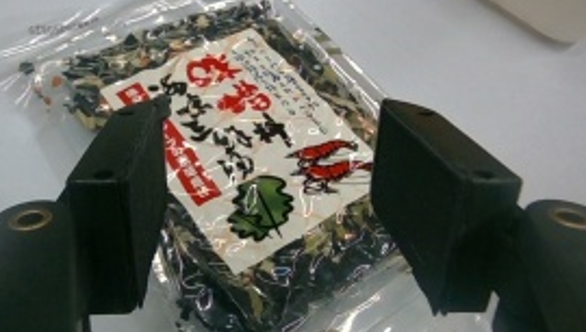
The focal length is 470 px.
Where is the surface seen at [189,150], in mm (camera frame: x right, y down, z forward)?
(-49, -7, 217)

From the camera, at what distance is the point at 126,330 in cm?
17.9

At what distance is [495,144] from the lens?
287 mm

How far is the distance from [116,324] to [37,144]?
0.099m

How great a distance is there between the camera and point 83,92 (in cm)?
22.9

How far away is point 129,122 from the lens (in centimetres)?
10.0

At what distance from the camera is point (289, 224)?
0.209 m

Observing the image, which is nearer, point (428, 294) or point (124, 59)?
point (428, 294)

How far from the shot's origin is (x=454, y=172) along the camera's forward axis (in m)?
0.085

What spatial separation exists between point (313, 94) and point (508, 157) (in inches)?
4.70

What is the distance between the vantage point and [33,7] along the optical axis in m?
0.269

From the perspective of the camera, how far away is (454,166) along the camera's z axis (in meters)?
0.086

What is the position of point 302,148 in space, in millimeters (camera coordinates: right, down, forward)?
(4, -9, 235)

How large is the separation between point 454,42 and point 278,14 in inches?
4.96

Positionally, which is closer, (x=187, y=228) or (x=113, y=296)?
(x=113, y=296)

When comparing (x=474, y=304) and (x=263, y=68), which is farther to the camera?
(x=263, y=68)

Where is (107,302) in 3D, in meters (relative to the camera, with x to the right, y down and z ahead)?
(-0.034, 0.025, 0.083)

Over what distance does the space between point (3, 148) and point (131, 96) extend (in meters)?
0.066

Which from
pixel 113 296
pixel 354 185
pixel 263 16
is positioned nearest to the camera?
pixel 113 296

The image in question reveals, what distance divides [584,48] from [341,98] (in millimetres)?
213

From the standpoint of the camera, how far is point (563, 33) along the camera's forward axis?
344 millimetres

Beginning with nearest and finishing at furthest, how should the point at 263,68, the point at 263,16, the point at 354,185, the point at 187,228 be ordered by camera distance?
the point at 187,228 → the point at 354,185 → the point at 263,68 → the point at 263,16

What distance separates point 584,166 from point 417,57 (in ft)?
0.379
